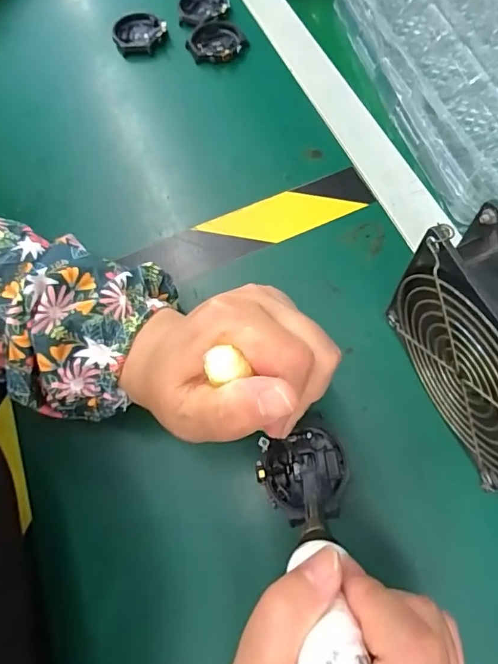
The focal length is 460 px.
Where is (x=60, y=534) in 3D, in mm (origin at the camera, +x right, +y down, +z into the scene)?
(-99, 105, 292)

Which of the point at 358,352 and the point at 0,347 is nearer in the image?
the point at 0,347

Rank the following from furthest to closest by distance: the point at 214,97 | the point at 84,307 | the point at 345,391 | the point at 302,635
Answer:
the point at 214,97
the point at 345,391
the point at 84,307
the point at 302,635

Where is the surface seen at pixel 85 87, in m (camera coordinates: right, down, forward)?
(-0.152, -0.229, 0.414)

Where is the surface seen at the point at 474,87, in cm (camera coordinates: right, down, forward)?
(19.2, -20.7, 33.8)

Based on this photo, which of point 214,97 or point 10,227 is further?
point 214,97

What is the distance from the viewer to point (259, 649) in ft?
0.57

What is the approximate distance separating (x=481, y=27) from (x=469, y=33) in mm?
20

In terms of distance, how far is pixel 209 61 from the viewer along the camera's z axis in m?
0.40

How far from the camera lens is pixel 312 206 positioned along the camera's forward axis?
34.2 cm

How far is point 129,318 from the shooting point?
9.86 inches

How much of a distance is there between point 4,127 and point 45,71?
0.262 ft

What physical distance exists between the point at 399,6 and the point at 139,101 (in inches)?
10.60

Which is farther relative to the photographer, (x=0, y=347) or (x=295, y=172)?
(x=295, y=172)

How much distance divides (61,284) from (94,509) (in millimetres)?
131

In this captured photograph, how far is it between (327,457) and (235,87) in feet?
1.06

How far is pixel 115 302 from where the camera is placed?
0.818 feet

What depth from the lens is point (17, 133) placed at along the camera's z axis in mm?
397

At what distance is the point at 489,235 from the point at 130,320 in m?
0.19

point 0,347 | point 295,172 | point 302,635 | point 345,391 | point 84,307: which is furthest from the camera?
point 295,172

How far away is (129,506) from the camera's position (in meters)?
0.29

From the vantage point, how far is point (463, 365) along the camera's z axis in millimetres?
227

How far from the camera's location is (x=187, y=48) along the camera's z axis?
40.5 centimetres
